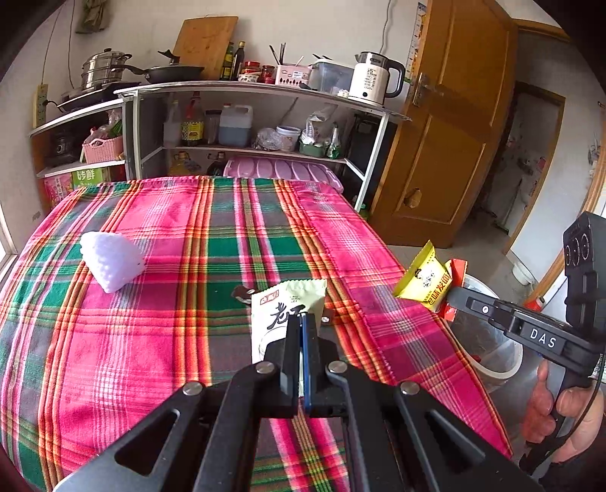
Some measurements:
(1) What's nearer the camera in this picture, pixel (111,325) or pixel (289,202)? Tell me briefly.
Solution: pixel (111,325)
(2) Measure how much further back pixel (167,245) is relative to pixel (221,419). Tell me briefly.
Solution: The gap is 195 mm.
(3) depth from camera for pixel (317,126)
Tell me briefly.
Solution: Somewhere near 982 mm.
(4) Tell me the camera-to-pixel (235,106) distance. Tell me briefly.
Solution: Around 916 mm.
